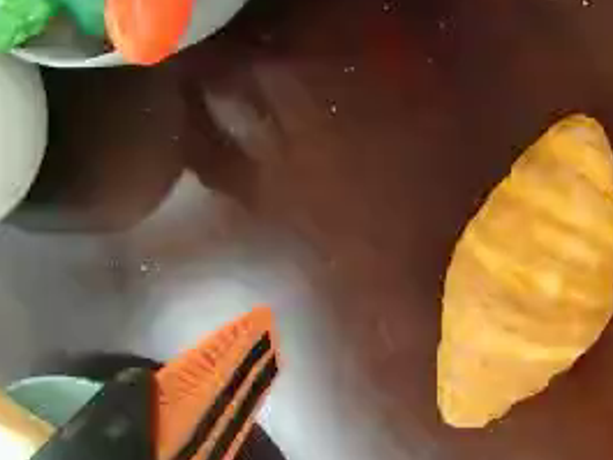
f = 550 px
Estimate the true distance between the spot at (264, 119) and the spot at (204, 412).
Close to 7.1 inches.

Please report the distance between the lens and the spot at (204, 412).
6.0 inches, roughly.

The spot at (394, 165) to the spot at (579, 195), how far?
Close to 3.9 inches.

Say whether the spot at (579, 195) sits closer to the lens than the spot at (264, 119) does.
yes

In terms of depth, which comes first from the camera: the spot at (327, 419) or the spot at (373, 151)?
the spot at (373, 151)

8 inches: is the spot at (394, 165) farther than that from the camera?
yes

